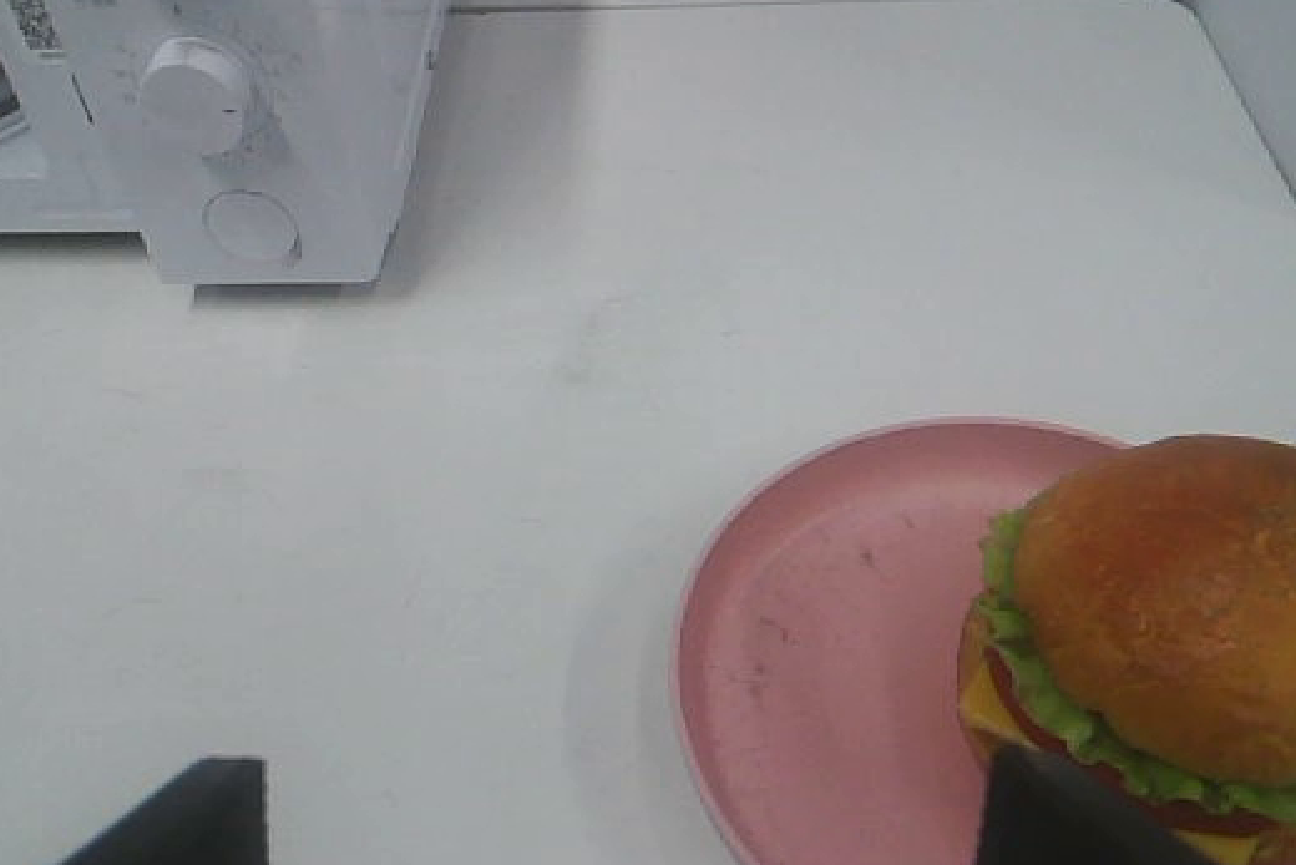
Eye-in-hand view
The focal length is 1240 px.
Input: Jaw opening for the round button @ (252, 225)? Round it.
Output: 0.04 metres
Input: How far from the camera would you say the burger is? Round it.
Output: 0.30 metres
